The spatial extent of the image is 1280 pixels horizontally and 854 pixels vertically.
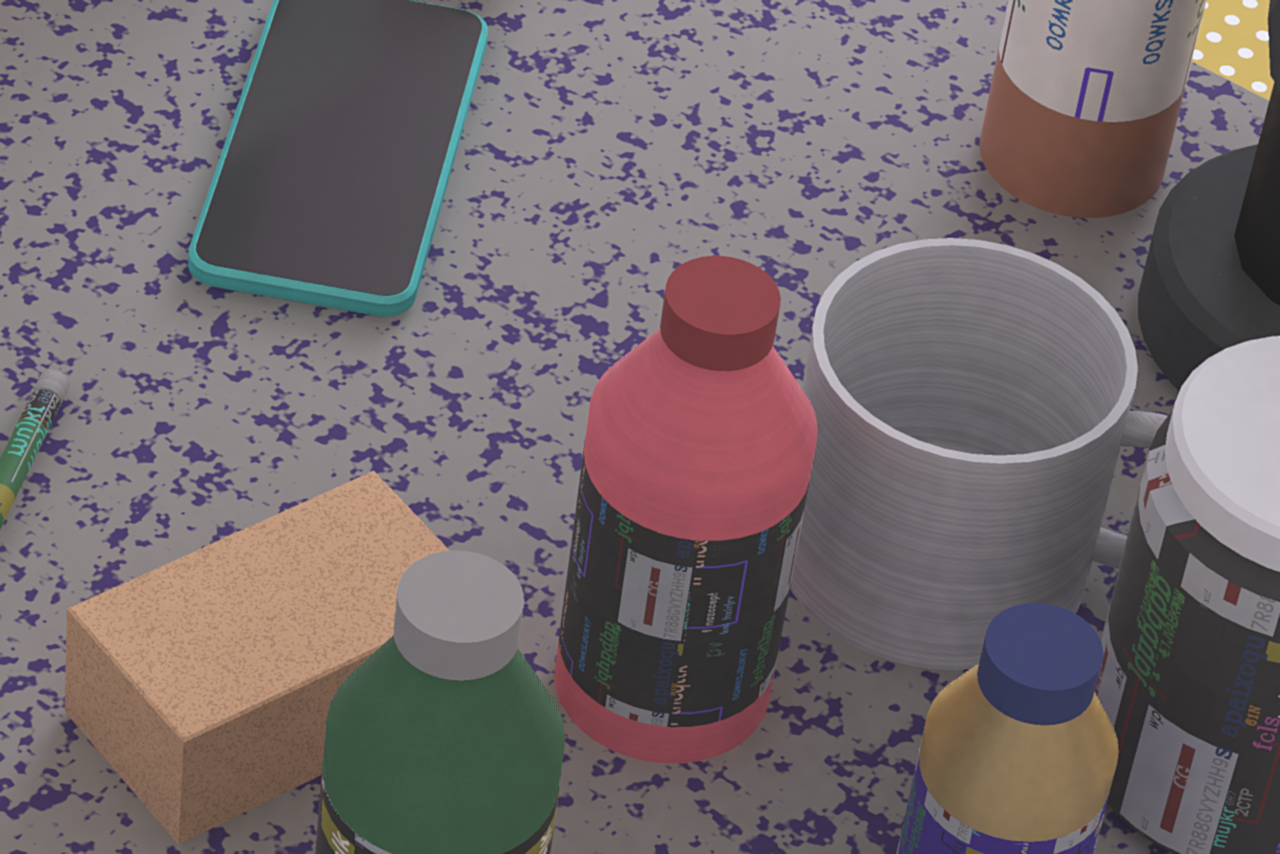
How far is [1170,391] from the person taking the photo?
4.501ft

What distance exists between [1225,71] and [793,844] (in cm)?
154.7

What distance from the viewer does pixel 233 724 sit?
3.882 feet

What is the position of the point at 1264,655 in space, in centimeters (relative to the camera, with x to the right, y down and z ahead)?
(16.2, 5.9, 116.9)

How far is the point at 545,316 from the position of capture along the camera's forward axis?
1367mm

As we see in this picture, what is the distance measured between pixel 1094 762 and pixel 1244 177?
12.12 inches

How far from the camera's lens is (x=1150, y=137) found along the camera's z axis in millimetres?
1410

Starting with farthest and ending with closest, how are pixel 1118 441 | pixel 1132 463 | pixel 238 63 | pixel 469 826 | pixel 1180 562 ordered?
1. pixel 238 63
2. pixel 1132 463
3. pixel 1118 441
4. pixel 1180 562
5. pixel 469 826

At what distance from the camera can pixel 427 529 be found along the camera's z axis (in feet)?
4.061

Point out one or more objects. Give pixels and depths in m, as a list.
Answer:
- mug (972, 386): 1.321 m

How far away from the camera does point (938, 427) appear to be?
1334mm

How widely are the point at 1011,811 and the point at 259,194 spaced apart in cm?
36.3

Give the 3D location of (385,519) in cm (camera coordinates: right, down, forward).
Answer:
(-7.0, 2.5, 123.9)

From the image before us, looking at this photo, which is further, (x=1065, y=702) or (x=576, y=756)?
(x=576, y=756)

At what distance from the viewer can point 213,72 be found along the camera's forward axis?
1.433 m

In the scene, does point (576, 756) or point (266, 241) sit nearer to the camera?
point (576, 756)

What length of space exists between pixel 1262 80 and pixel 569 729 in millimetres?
1535

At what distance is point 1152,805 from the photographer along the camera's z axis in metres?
1.224
